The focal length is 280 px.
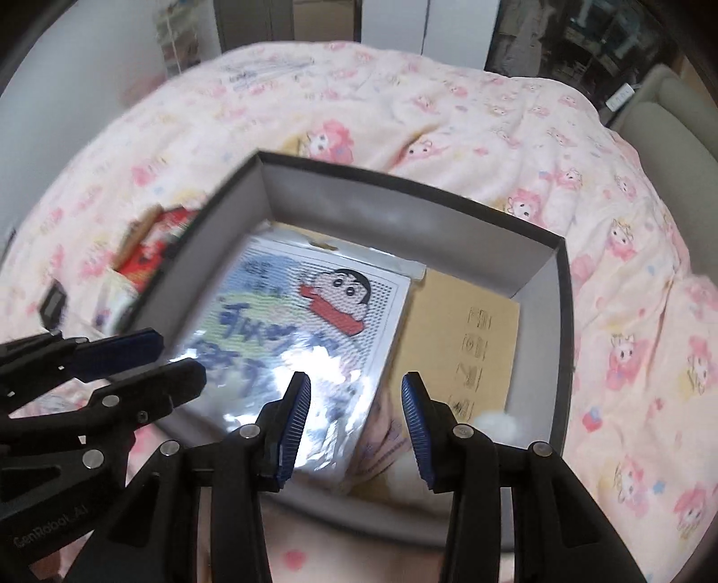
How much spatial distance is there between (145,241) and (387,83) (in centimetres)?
65.6

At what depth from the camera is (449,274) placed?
27.4 centimetres

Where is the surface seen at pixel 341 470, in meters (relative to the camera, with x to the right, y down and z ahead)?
(-0.011, 0.121, 0.180)

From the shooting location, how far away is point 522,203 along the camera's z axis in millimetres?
349

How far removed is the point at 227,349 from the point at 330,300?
9.8 centimetres

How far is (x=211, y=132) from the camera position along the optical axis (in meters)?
0.447

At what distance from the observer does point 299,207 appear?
0.282 metres

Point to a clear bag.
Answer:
[296,341]

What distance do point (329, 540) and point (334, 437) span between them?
0.088 metres

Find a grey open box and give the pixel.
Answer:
(404,211)

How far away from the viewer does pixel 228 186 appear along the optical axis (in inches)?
8.65

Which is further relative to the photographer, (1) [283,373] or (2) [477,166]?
(2) [477,166]

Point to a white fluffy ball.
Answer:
[496,422]

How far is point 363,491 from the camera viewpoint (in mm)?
181

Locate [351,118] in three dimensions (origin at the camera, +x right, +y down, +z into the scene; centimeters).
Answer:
(-0.8, -30.2, 37.2)

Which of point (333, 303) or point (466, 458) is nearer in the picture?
point (466, 458)

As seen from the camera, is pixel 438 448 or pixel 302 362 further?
pixel 302 362

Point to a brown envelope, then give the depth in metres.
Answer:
(462,341), 0.235 metres

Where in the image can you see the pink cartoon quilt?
[628, 314]

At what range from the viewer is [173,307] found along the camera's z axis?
0.648 feet

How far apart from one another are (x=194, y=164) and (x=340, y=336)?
1.435 feet

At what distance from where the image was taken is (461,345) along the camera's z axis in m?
0.234
